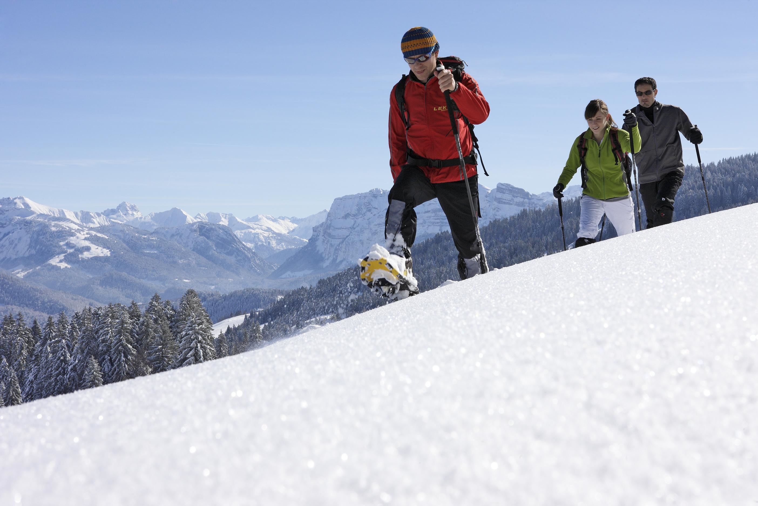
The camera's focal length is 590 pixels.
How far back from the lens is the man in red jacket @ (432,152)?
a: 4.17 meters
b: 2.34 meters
a: 4.17 meters
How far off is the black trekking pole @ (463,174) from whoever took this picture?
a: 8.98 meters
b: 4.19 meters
b: 4.19 meters
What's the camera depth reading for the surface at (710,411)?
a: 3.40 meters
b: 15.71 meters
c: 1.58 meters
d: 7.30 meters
c: 1.58 meters
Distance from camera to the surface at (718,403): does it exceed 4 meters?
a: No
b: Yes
a: No
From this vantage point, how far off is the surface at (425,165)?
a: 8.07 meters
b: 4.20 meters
b: 4.20 meters
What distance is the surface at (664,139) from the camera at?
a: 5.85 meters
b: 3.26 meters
a: 5.85 meters
